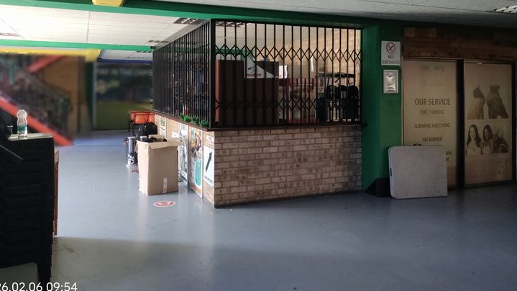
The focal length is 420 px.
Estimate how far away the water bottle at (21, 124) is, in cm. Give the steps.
Edges: (21, 109), (22, 136)
True size ≈ 19.7 cm
Apparent size = √((22 − 21)² + (136 − 109)²) = 27 px
Depth = focal length × true size / apparent size = 420 × 19.7 / 27 = 306.4 cm
